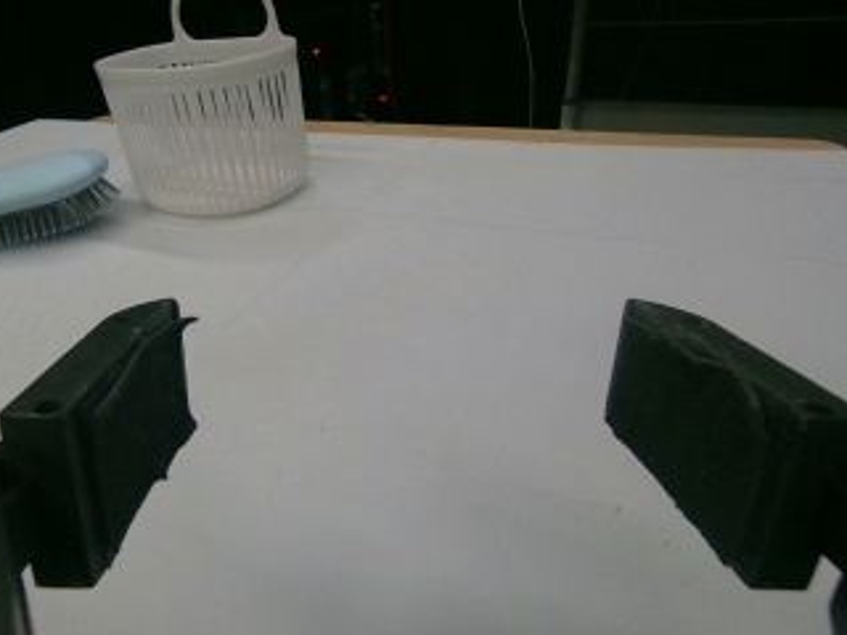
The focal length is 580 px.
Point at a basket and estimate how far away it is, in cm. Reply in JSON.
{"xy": [202, 93], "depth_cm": 32.5}
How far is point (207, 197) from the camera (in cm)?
36.4
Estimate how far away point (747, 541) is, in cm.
7.1
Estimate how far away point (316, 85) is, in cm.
199.5
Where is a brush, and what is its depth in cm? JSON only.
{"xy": [38, 197], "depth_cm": 34.6}
